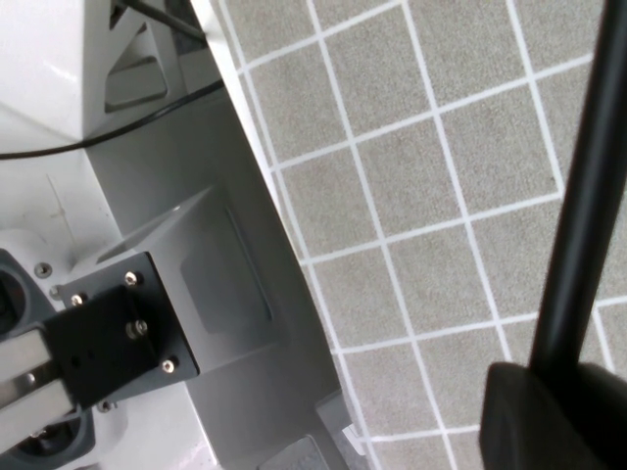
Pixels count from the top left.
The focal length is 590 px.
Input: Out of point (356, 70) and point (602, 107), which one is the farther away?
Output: point (356, 70)
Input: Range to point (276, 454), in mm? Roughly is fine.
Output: 662 millimeters
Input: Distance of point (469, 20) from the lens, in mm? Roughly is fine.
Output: 282 millimeters
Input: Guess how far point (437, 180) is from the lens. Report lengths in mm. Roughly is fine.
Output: 308 millimeters
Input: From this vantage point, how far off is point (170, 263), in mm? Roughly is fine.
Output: 407 millimeters
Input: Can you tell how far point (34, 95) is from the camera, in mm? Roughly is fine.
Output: 500 millimeters
